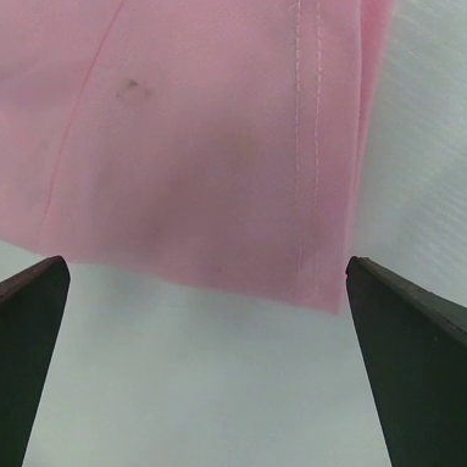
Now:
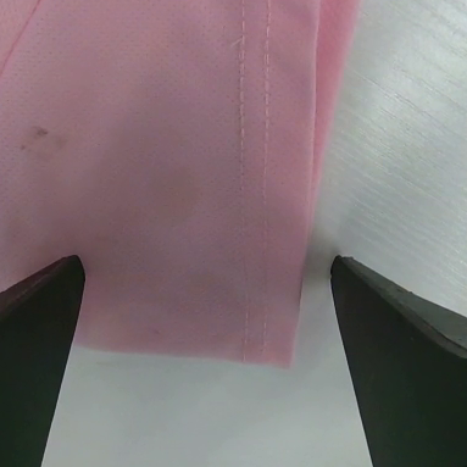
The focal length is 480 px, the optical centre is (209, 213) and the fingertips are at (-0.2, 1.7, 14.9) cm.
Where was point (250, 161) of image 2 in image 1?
[304, 112]
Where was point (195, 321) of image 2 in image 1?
[253, 260]
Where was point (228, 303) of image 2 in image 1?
[282, 246]
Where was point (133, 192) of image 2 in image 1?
[205, 140]
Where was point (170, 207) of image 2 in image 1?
[235, 154]
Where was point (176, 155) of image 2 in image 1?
[241, 110]
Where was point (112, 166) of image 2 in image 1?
[189, 118]
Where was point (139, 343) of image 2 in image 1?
[204, 277]
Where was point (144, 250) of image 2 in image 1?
[212, 191]
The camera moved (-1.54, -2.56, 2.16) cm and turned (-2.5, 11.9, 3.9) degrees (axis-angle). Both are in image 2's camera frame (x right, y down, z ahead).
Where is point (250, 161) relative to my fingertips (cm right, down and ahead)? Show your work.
Match in image 1: (304, 112)
Lens distortion: small
With the camera's turn undone = (304, 112) rotated by (2.5, -11.9, -3.9) degrees = (196, 89)
Parallax in y = 89 - 161 = -72 px
Pixels from centre = 89 - 213 = -124 px
Depth = (focal length * move down - pixels from centre * move ahead) / parallax = (480 * (-2.56) - (-124) * 2.16) / (-72) = (-1228.8 - (-267.84)) / (-72) = -960.96 / (-72) = 13.3 cm
Right of the camera = (x - centre x) * depth / focal length = (250 - 209) * 13.3 / 480 = 1.1 cm
Down from the camera = (y - centre y) * depth / focal length = (161 - 213) * 13.3 / 480 = -1.4 cm
From the fingertips = (right, down, depth) - fingertips = (1.1, -1.4, 13.3) - (-0.2, 1.7, 14.9) = (1.3, -3.1, -1.6) cm
Between the fingers? no
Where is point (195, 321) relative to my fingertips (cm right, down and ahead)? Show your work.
Match in image 1: (253, 260)
Lens distortion: small
With the camera's turn undone = (253, 260) rotated by (2.5, -11.9, -3.9) degrees = (155, 239)
Parallax in y = 239 - 321 = -82 px
Pixels from centre = 239 - 213 = 26 px
Depth = (focal length * move down - pixels from centre * move ahead) / parallax = (480 * (-2.56) - 26 * 2.16) / (-82) = (-1228.8 - 56.16) / (-82) = -1284.96 / (-82) = 15.7 cm
Right of the camera = (x - centre x) * depth / focal length = (195 - 209) * 15.7 / 480 = -0.5 cm
Down from the camera = (y - centre y) * depth / focal length = (321 - 213) * 15.7 / 480 = 3.5 cm
From the fingertips = (right, down, depth) - fingertips = (-0.5, 3.5, 15.7) - (-0.2, 1.7, 14.9) = (-0.3, 1.8, 0.8) cm
Between the fingers? maybe
